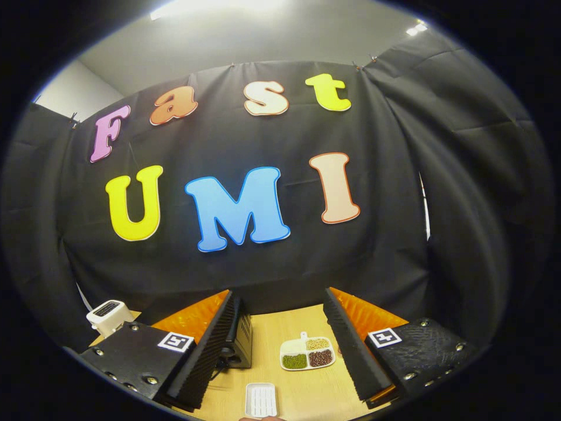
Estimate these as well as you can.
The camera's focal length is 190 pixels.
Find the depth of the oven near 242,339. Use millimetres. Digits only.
372
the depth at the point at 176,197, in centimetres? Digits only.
58.0
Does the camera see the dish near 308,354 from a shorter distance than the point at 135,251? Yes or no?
yes
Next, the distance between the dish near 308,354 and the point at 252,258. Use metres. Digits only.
0.404
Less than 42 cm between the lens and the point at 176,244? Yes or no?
no
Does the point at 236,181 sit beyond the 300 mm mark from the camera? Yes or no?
yes
